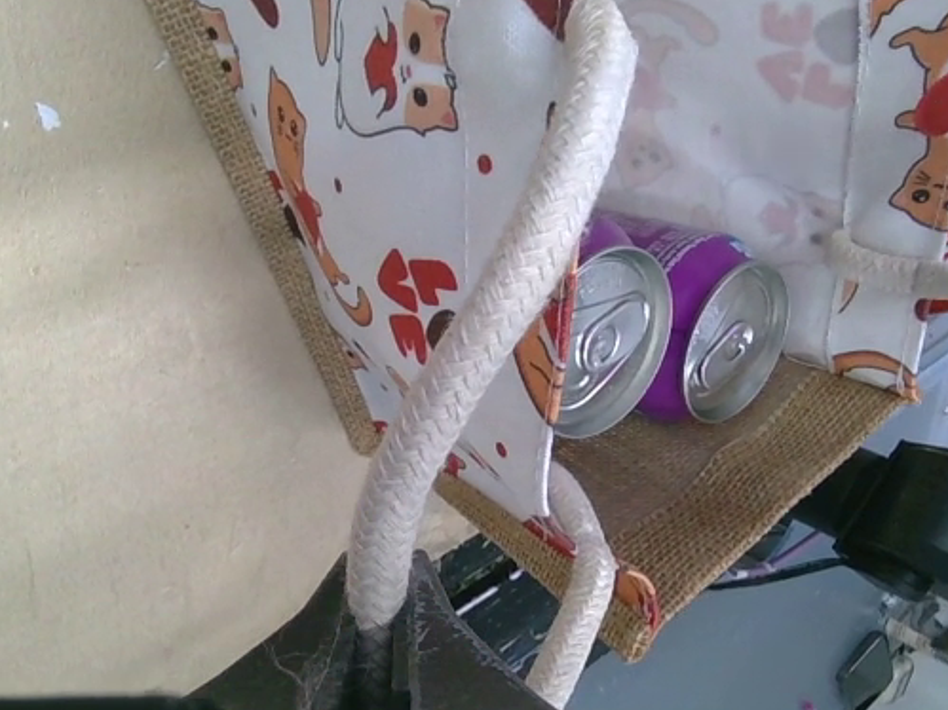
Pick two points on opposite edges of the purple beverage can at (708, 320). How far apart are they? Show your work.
Real span ≈ 6.2 cm
Opposite edges: (697, 231), (722, 419)
Span in pixels = √((722 - 697)² + (419 - 231)²) = 190 px
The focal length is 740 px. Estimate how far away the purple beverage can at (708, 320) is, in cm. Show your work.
Distance = focal length · real span / span in pixels = 740 · 6.2 / 190 = 24.1 cm
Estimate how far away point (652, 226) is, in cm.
24.6
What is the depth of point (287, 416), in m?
0.287
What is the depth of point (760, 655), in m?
0.658
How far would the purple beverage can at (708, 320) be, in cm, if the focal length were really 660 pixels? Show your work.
Distance = focal length · real span / span in pixels = 660 · 6.2 / 190 = 21.5 cm
